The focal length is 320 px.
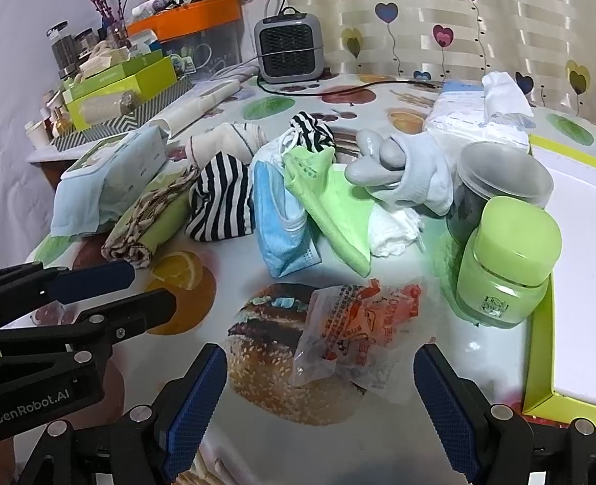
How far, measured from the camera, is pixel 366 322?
0.15 metres

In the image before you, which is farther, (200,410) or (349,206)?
(349,206)

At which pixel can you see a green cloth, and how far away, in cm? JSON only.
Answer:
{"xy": [335, 201], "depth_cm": 21.6}

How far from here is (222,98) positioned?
0.51 m

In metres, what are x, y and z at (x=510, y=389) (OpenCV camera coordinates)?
(0.114, 0.077, 0.128)

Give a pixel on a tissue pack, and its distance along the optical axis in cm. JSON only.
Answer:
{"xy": [478, 119], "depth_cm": 20.4}

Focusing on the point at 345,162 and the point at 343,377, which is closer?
the point at 343,377

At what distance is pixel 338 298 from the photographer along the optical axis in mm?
153

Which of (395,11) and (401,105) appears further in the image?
(395,11)

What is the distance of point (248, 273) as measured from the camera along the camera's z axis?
21.6 centimetres

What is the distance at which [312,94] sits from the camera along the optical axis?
0.46m

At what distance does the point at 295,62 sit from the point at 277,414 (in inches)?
21.54

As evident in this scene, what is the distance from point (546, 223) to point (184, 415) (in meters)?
0.18

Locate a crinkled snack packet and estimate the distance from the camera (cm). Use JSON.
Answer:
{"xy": [356, 324], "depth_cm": 14.8}

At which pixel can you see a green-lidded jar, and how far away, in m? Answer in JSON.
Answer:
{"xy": [509, 263], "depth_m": 0.124}

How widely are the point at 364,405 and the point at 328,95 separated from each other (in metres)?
0.44

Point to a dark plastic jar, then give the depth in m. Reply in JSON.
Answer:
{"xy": [499, 186], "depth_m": 0.157}

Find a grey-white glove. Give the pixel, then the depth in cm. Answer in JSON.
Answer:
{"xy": [396, 166], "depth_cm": 18.6}

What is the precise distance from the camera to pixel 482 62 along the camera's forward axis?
0.51 m

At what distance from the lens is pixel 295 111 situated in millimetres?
420

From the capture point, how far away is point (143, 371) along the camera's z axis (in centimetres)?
17.1

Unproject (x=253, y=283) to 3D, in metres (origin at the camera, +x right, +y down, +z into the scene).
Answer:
(-0.030, 0.027, 0.209)

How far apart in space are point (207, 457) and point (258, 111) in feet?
1.43
